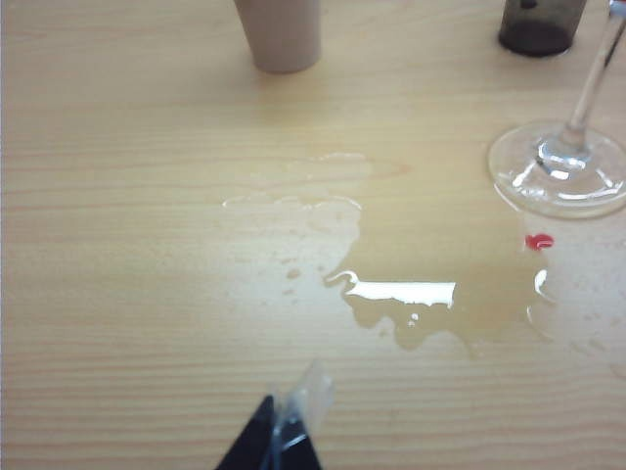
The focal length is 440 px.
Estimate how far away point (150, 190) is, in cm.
26.8
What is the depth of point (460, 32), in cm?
34.4
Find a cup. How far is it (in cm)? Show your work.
Pixel: (281, 28)
Edge pixels: (246, 36), (320, 36)
Span in the image = 320 - 246 = 74 px
True span: about 5.3 cm
Distance = focal length * true span / span in the image = 440 * 5.3 / 74 = 31.5 cm
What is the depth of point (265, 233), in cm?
23.7
